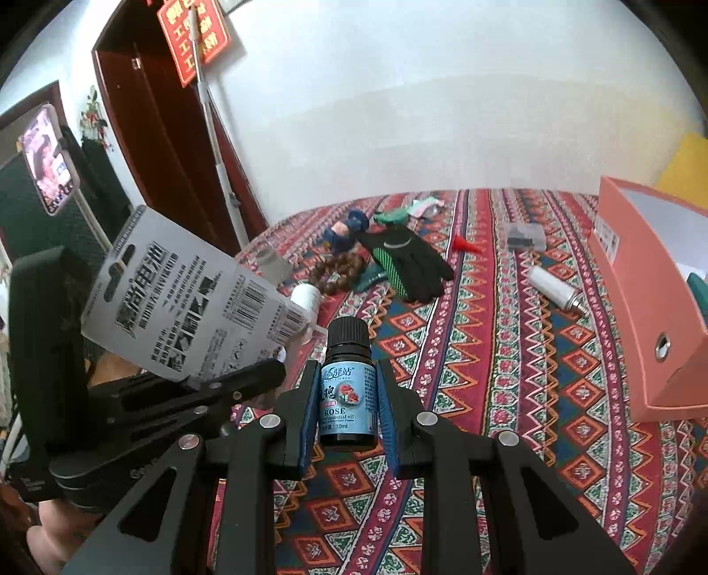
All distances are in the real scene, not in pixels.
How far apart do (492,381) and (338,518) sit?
196mm

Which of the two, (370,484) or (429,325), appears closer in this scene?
(370,484)

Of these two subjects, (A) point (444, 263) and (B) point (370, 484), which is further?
(A) point (444, 263)

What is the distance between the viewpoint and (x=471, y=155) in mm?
589

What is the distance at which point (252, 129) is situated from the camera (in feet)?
2.54

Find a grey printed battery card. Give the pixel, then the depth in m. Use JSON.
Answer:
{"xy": [186, 305], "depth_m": 0.118}

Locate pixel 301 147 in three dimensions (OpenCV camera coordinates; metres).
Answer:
(-0.151, -0.499, 0.770)

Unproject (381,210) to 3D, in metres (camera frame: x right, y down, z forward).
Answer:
(0.081, -0.220, 0.630)

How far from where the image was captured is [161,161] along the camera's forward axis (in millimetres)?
1176

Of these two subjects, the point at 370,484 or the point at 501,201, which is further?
the point at 501,201

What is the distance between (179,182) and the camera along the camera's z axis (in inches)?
49.45

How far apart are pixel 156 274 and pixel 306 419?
0.333ft

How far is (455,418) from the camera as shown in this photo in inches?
8.86

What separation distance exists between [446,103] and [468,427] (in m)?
0.70

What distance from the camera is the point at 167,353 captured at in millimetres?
112

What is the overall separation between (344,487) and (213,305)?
0.20 m

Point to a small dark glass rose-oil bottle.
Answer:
(348, 385)

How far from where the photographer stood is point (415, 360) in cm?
29.2

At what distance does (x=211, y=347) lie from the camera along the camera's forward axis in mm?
125
